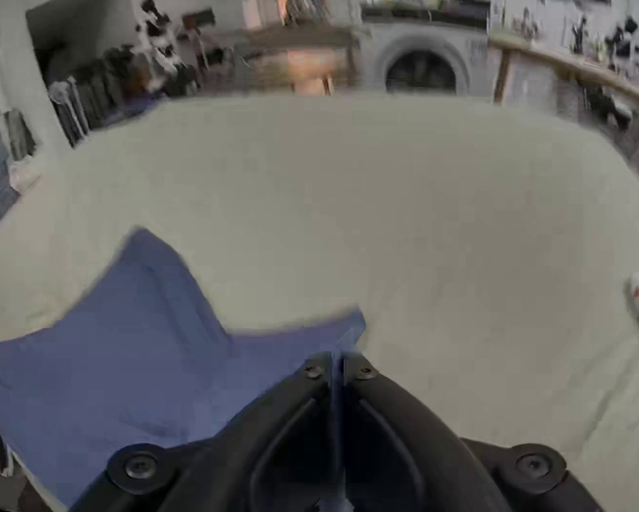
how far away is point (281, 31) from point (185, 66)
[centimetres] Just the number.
285.0
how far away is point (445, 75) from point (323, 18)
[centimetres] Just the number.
74.1
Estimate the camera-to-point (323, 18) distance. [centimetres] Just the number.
112.2
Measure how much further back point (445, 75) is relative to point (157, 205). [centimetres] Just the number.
55.9
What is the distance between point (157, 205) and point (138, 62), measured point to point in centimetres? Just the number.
500.6
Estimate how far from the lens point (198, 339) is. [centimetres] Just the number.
28.7
